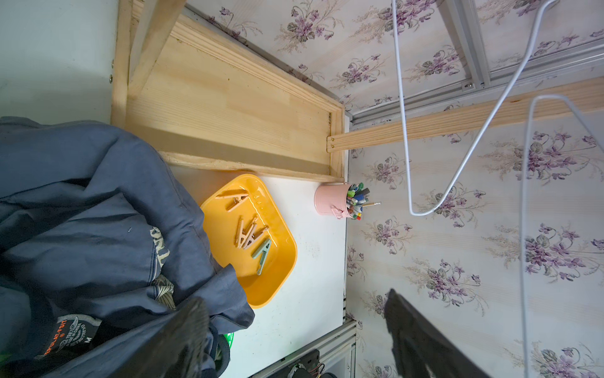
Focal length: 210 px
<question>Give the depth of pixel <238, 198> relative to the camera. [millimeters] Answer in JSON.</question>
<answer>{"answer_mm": 461}</answer>
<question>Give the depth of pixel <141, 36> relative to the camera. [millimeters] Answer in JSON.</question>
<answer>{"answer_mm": 223}</answer>
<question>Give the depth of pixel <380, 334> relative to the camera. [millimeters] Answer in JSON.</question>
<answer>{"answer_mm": 740}</answer>
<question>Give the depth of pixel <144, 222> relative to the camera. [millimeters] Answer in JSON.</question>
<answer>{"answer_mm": 273}</answer>
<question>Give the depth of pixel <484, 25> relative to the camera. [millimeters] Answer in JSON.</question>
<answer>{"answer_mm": 420}</answer>
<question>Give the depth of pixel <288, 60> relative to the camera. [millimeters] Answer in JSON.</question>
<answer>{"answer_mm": 579}</answer>
